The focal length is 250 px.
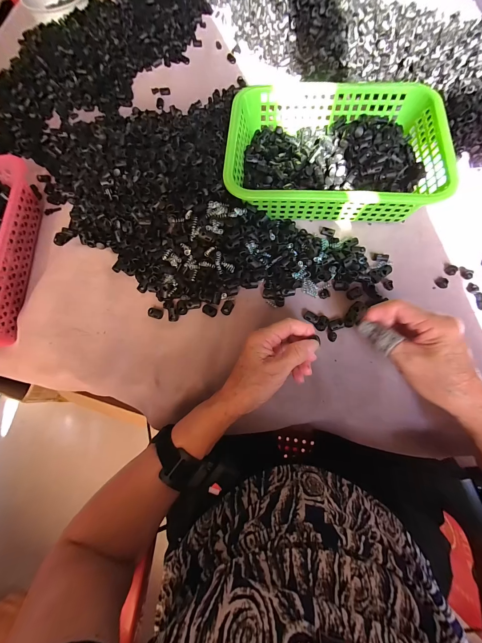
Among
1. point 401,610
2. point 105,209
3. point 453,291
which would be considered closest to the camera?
point 401,610

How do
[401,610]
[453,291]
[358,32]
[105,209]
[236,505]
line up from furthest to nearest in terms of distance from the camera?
[358,32] > [105,209] > [453,291] > [236,505] > [401,610]

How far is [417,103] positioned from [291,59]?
0.983 ft

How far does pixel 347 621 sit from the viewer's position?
7.72 inches

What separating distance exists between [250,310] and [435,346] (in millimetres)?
212

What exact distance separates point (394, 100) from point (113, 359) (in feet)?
1.878

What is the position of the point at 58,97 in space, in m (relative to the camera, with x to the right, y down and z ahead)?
(-0.379, -0.466, 0.530)

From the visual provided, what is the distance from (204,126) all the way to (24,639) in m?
0.647

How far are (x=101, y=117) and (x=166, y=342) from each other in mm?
490

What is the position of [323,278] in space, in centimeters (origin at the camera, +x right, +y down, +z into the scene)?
(11.6, -6.1, 35.7)

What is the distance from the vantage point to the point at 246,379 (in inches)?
10.54

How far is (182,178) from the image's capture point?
37.8 cm

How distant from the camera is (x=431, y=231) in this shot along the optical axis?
394 millimetres

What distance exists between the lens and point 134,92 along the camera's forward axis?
0.534 meters

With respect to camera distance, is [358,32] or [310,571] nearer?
[310,571]

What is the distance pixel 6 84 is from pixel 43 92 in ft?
0.240

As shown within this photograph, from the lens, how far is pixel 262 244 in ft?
1.193

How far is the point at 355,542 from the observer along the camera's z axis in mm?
256

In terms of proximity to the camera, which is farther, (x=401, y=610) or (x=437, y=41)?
(x=437, y=41)

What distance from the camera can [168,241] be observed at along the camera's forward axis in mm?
370

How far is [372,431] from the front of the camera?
334mm

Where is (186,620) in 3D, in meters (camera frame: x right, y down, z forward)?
(-0.042, 0.232, 0.197)

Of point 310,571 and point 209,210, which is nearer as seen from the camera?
point 310,571
